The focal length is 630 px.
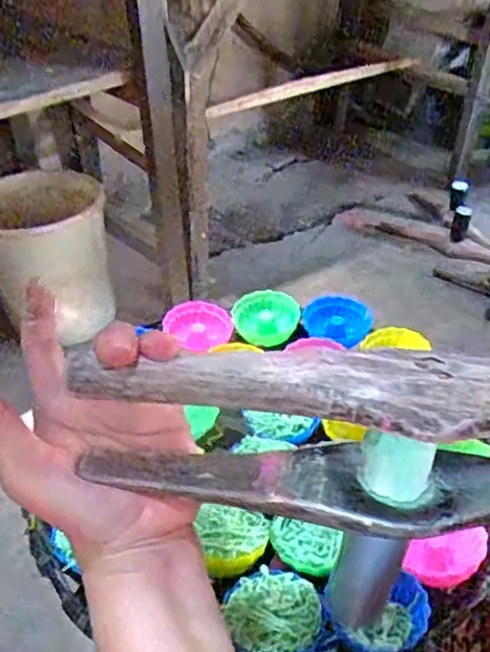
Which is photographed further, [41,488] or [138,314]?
[138,314]

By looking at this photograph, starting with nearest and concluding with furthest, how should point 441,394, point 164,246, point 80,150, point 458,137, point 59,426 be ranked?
point 441,394, point 59,426, point 164,246, point 80,150, point 458,137

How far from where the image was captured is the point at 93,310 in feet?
3.854

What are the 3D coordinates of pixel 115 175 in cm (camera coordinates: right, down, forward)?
(-31.3, -36.1, 158.4)

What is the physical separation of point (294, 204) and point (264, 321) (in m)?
1.172

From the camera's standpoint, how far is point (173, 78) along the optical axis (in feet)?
3.297

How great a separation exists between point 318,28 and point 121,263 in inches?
37.00

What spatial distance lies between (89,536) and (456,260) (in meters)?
1.213

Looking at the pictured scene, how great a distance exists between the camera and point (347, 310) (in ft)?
1.952

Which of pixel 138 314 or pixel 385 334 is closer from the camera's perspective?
pixel 385 334

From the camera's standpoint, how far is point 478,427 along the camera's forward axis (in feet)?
0.857

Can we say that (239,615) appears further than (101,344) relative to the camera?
Yes

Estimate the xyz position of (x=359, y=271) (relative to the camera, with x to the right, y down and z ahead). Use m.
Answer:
(0.243, -0.114, 1.346)

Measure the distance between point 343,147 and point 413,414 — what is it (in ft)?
4.892

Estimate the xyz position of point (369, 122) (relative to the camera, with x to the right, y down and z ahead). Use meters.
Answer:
(0.362, -0.587, 1.883)

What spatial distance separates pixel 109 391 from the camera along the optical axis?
0.875ft

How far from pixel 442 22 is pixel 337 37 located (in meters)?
0.275

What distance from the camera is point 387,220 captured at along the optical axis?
1.549 meters

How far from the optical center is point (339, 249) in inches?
56.72

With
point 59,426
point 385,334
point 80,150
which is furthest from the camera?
point 80,150

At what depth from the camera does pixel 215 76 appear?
4.756ft

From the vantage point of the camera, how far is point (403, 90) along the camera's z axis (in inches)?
68.21

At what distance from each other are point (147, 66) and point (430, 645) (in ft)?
2.751
